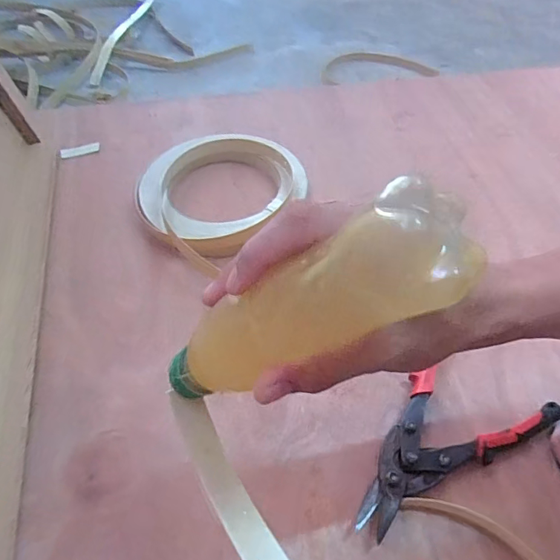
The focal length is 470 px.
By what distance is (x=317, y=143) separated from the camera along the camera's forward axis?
29.34 inches

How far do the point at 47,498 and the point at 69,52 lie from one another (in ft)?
3.18

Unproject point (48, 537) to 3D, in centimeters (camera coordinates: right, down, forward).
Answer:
(-19.5, 21.8, 39.7)

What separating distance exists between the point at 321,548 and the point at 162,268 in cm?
35.1

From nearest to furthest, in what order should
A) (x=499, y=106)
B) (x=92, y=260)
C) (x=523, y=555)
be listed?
(x=523, y=555)
(x=92, y=260)
(x=499, y=106)

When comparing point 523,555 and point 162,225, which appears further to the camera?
point 162,225

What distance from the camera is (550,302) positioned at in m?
0.26

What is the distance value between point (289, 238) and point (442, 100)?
724 mm

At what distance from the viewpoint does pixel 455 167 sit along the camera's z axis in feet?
2.31

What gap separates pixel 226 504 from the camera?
262 millimetres

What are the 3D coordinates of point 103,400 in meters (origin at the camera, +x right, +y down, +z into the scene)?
(-0.178, 0.122, 0.475)

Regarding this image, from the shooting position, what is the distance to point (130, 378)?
0.49 m

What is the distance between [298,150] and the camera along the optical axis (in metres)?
0.73

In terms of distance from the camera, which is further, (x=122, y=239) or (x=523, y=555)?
(x=122, y=239)

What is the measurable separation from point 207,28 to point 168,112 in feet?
1.83

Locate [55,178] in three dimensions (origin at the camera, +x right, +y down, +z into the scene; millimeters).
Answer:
(-326, -147, 684)

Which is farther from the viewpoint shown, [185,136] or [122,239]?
[185,136]

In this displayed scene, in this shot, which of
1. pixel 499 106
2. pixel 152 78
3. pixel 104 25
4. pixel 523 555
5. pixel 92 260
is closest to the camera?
pixel 523 555

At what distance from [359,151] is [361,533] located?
53.8cm

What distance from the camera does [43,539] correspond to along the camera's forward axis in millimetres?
398

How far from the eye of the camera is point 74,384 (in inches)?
19.31

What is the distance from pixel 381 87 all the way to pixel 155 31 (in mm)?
623

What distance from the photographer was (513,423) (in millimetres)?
482
